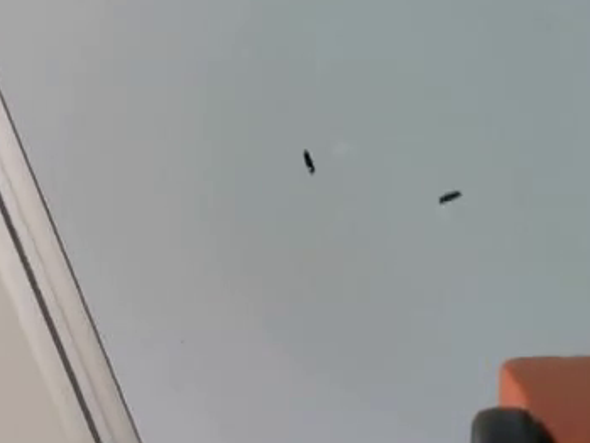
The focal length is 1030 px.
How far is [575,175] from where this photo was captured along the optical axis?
0.891 ft

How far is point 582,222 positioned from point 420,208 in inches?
1.73

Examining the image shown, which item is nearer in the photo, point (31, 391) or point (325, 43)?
point (325, 43)

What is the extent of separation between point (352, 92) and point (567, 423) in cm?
16.8

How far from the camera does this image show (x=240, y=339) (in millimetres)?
283

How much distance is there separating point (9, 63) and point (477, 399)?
0.501 feet

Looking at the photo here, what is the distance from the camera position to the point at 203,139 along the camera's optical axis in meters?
0.274

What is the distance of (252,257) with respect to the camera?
0.915 feet

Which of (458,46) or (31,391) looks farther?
(31,391)

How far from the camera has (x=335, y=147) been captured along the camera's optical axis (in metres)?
0.273

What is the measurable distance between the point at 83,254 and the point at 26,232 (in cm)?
1.6

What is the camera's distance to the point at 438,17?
0.266 m

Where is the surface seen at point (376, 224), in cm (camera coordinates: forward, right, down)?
(27.6, 2.2, 0.1)

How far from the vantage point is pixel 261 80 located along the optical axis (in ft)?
0.890

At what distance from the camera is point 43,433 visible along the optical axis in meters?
0.293

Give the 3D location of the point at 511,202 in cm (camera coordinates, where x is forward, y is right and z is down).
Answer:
(27.3, 5.8, -0.5)

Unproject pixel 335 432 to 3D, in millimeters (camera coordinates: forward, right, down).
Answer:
(287, 11, 58)

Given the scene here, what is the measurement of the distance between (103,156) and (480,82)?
0.331 feet

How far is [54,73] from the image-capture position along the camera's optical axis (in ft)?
0.897

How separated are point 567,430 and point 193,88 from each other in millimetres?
180
